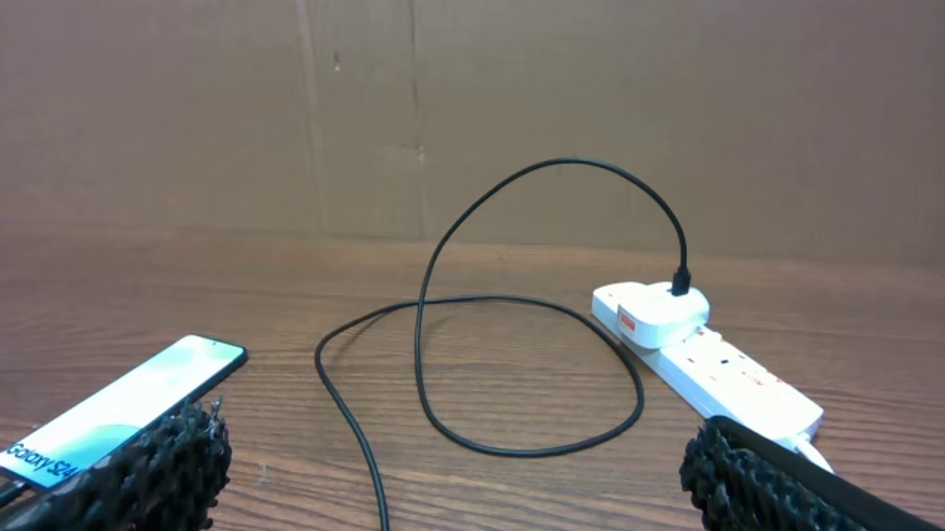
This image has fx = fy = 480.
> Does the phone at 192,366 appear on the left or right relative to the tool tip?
left
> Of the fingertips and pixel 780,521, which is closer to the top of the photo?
the fingertips
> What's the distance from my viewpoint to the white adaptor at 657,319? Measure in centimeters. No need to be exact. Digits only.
37
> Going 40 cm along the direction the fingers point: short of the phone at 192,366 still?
no
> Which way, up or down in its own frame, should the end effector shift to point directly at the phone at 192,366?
down
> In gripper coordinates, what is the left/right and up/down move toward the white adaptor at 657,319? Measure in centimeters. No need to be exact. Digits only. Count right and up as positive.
(15, -12)
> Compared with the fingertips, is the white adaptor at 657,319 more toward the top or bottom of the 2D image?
top
